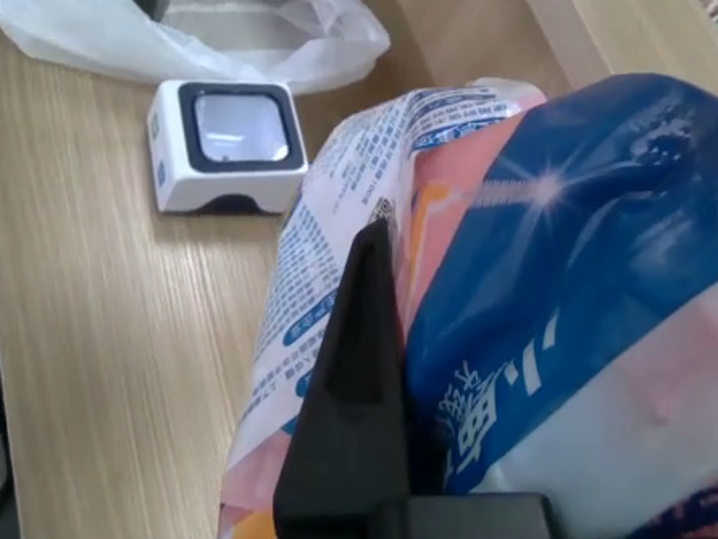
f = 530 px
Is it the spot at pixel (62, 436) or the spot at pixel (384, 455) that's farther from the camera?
the spot at pixel (62, 436)
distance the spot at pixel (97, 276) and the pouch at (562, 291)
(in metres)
approx. 0.383 meters
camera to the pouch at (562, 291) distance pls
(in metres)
approx. 0.061 meters
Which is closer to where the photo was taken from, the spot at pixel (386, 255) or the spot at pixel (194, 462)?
the spot at pixel (386, 255)
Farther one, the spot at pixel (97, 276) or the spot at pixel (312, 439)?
the spot at pixel (97, 276)
